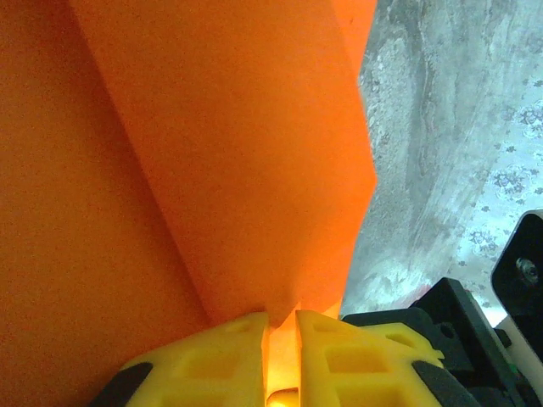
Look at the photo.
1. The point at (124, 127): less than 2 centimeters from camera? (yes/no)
No.
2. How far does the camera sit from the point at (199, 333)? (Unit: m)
About 0.076 meters.
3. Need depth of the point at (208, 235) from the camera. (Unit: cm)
About 7.4 centimeters.
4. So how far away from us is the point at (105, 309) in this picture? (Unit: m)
About 0.060 meters.
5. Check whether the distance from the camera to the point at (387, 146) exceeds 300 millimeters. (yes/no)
No.
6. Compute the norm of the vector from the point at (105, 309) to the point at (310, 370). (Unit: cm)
About 3.9 centimeters.
